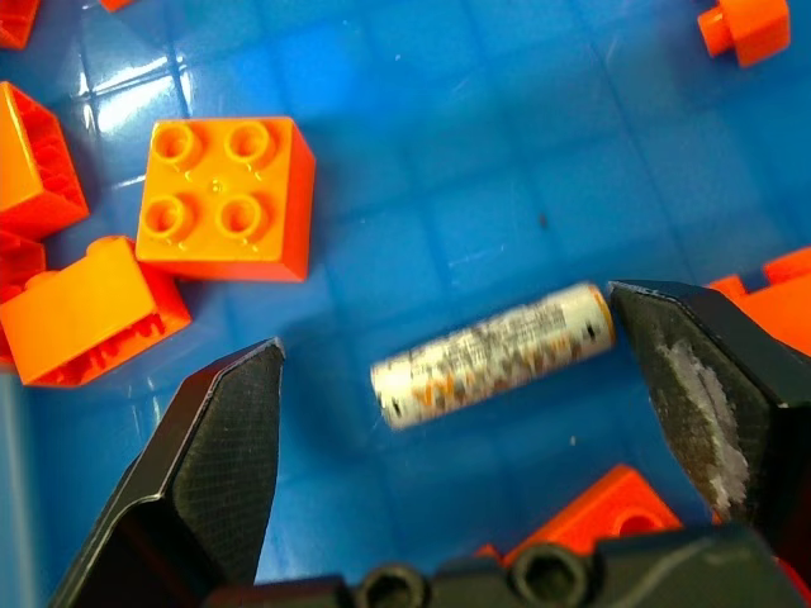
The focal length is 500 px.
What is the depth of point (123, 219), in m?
0.119
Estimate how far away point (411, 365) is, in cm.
9.8
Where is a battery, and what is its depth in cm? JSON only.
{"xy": [492, 354], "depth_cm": 9.5}
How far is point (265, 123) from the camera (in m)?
0.101
